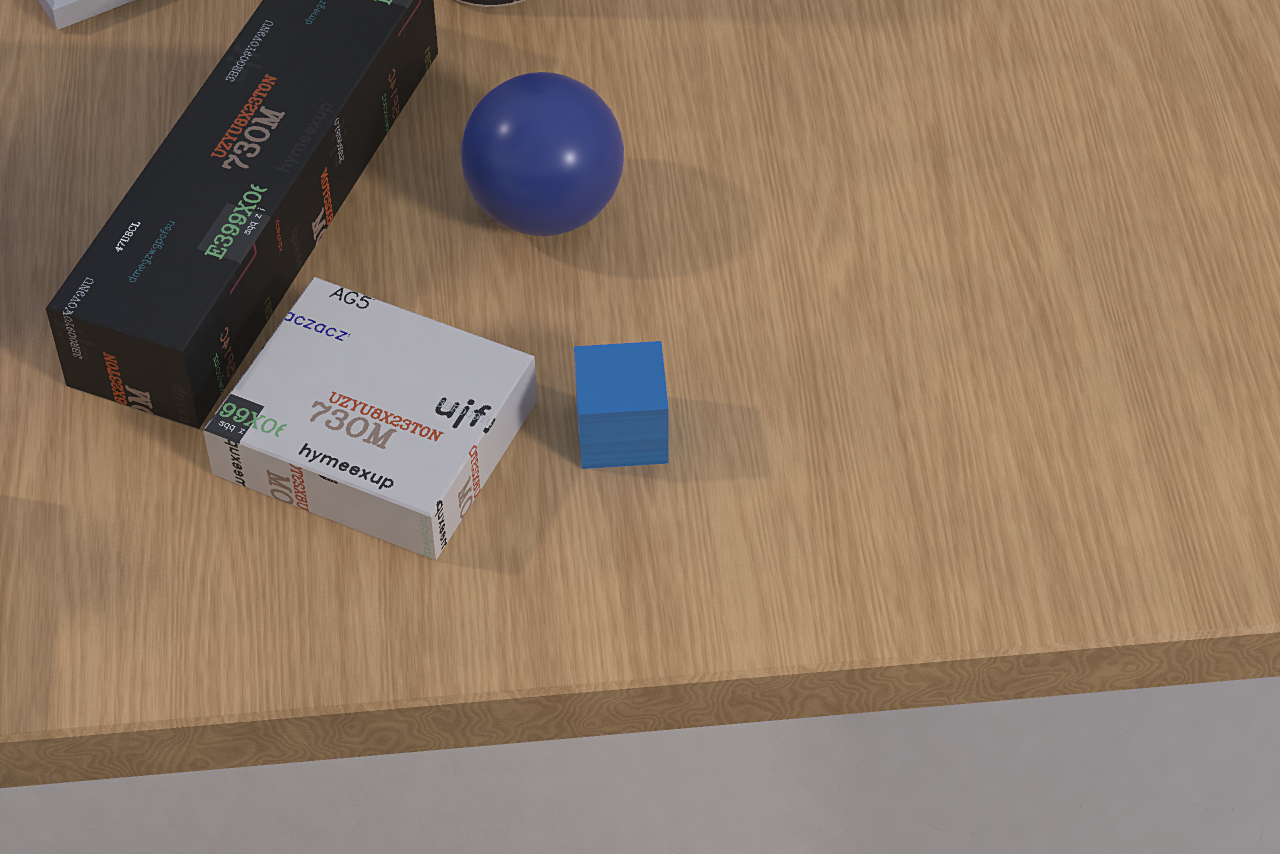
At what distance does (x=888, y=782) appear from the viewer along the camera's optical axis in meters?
1.938

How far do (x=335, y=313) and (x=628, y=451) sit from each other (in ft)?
0.358

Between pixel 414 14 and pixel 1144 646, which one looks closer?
pixel 1144 646

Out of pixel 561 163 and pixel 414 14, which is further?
pixel 414 14

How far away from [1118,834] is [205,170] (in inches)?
44.93

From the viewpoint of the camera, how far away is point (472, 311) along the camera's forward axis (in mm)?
957

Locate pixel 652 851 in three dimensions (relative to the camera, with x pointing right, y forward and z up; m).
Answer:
(0.009, 1.905, -0.292)

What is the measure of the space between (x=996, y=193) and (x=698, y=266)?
11.2 centimetres

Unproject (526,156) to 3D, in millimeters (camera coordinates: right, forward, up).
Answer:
(-38, 936, 91)

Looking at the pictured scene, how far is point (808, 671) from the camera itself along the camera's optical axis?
0.866 m

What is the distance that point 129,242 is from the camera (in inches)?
36.28

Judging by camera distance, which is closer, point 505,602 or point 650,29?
point 505,602

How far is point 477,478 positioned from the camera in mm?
901

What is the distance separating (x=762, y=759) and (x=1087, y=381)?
3.435ft

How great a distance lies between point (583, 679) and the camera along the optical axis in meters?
0.862

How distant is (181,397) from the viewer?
91.4 cm

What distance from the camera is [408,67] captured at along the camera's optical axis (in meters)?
1.010
